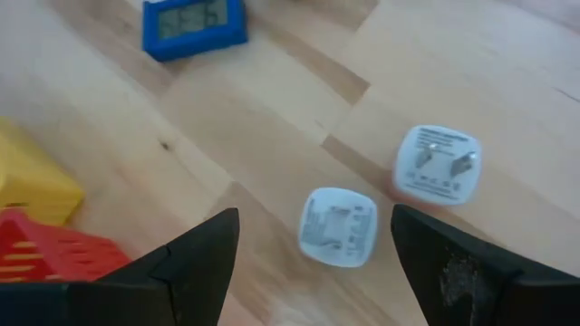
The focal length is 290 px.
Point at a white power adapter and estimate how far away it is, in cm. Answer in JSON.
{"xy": [438, 166], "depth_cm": 11.1}
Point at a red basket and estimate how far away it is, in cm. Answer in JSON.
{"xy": [47, 253], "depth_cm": 11.4}
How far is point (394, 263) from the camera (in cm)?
14.1
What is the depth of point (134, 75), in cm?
19.3
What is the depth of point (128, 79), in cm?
19.3
